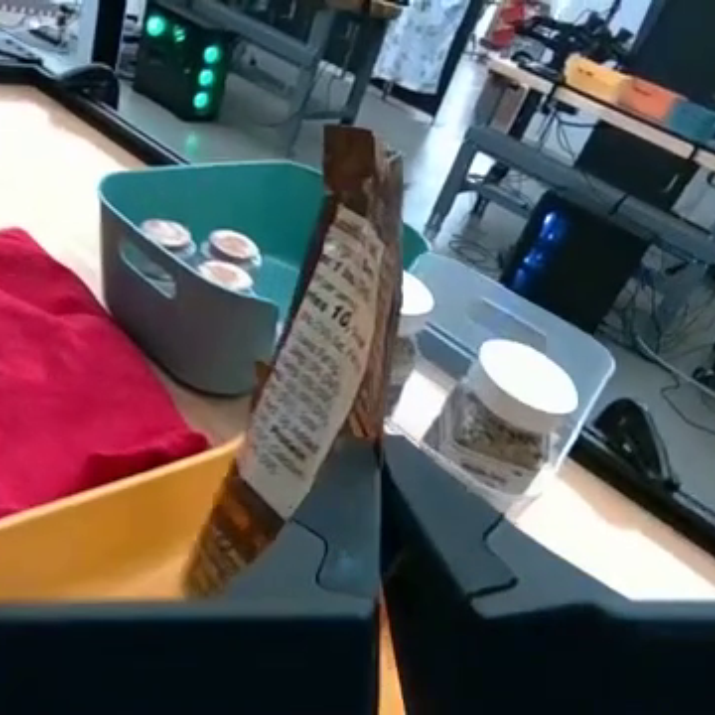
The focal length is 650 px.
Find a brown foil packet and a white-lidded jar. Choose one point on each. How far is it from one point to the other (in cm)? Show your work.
Brown foil packet: at (320, 390), depth ≈ 11.5 cm
White-lidded jar: at (511, 404), depth ≈ 26.5 cm
Difference in the image plane ≈ 7.9 cm
Depth difference = 26.5 - 11.5 = 15.0 cm
Straight-line distance = √(difference in the image plane² + depth difference²) = √(7.9² + 15.0²) = 17.0 cm
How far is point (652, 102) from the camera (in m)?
2.69
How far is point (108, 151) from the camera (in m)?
0.61
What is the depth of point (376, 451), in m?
0.10
